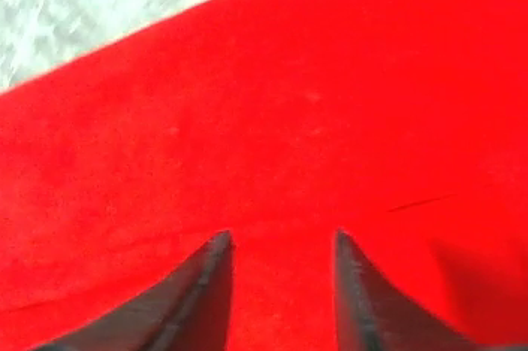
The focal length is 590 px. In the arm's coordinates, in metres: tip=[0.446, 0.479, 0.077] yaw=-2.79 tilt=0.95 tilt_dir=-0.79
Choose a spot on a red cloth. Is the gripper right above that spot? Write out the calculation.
Red cloth: at (510, 87)
Spot straight below the gripper: (364, 224)
Error right in the picture ~ 0.046 m
Error up in the picture ~ 0.042 m
Picture right, in the arm's axes = (cos(yaw), sin(yaw)) = (cos(-2.79), sin(-2.79)) = (-0.939, -0.344)
Picture up, in the arm's axes = (-sin(yaw), cos(yaw)) = (0.344, -0.939)
Move = error right * picture right + error up * picture up = 0.046 * (-0.939, -0.344) + 0.042 * (0.344, -0.939) = (-0.029, -0.055) m
New position = tip + move = (0.446, 0.479) + (-0.029, -0.055) = (0.417, 0.424) m
Length of the move = sqrt((-0.029)**2 + (-0.055)**2) = 0.062 m
Lined up (within 0.02 m)? 0.062 >= 0.02, so no
